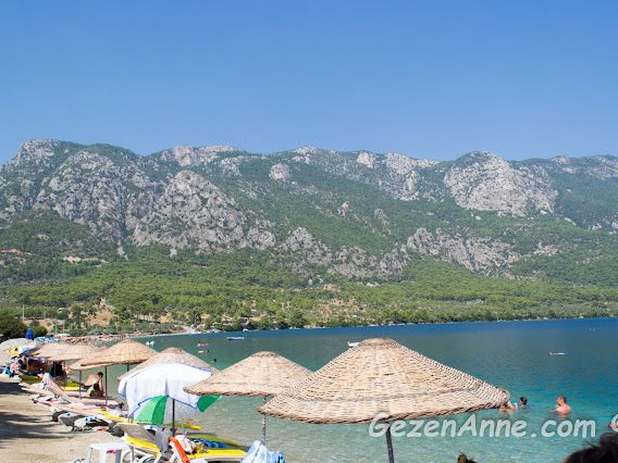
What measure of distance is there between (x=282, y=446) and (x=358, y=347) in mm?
12085

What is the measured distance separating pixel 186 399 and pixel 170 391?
0.43 metres

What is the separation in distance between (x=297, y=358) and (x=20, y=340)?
26285 mm

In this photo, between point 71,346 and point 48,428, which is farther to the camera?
point 71,346

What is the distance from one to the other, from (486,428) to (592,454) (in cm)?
2062

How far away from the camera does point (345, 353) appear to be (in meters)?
6.71

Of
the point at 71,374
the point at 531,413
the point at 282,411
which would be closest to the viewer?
the point at 282,411

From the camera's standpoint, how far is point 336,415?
5.92 metres

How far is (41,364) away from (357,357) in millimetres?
36054

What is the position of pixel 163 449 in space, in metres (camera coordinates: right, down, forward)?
(-3.16, 4.76, 11.35)

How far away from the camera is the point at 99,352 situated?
65.0 feet

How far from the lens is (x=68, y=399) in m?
20.1

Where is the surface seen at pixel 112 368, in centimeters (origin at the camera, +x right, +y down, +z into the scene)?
(-1819, 1278, 4833)

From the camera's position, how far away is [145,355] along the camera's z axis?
1719 centimetres

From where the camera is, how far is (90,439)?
15.0 metres

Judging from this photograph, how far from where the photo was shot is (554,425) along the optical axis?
21.1m

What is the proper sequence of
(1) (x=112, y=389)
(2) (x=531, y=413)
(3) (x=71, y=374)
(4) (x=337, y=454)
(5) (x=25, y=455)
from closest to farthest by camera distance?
(5) (x=25, y=455), (4) (x=337, y=454), (2) (x=531, y=413), (1) (x=112, y=389), (3) (x=71, y=374)

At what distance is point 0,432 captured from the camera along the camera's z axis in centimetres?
1465

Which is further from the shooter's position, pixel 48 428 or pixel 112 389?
pixel 112 389

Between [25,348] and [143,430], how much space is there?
28854mm

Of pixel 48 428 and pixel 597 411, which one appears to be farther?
pixel 597 411

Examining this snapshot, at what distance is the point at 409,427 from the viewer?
1977 cm

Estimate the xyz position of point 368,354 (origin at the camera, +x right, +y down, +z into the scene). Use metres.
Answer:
(0.75, 1.57, 6.59)
